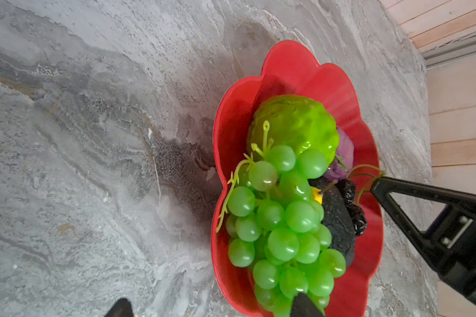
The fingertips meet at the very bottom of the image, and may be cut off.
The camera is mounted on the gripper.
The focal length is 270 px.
> For alignment with the black berries at column 357, row 213, would you move the gripper left or right? Reply in plain English.
I'd say right.
> State the lateral offset of the bowl at column 305, row 72 with respect to the gripper tips. Answer in cm. Reply in plain English.
It's 9.2 cm right.
> Forward distance along the gripper's pointing direction, fingertips to the bowl at column 305, row 72 in cm? Reply in plain English.
Estimated 20.1 cm.
